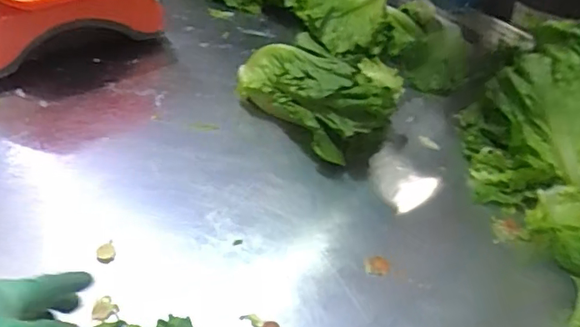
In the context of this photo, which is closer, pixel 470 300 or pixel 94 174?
pixel 470 300

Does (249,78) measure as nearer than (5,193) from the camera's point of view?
No

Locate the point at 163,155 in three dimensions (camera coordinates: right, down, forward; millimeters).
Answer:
(-153, -10, 642)

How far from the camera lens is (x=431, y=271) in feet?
1.824

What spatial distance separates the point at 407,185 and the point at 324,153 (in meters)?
0.112

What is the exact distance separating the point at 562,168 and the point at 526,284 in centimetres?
16.6

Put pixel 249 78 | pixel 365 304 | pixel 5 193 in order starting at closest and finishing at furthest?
pixel 365 304
pixel 5 193
pixel 249 78

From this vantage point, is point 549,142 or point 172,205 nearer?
point 172,205

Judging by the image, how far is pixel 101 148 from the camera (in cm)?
64.3

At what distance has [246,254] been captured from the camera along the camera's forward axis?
549mm

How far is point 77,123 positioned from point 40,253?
21.0 centimetres

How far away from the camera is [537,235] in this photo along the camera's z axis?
0.608 meters

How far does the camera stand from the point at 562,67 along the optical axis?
25.46 inches

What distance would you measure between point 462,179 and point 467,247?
11.7cm

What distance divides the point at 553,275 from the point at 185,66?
22.41 inches

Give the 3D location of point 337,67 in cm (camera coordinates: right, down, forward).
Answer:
(6.1, -12.1, 67.2)

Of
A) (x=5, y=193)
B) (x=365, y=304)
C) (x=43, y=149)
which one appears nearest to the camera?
(x=365, y=304)

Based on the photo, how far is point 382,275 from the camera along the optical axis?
1.791ft

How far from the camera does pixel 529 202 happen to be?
633 mm

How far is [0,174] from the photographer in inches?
23.35

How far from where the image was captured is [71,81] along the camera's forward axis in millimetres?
738

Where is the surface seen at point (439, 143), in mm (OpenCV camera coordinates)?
(203, -28, 719)

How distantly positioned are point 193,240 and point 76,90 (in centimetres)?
32.1
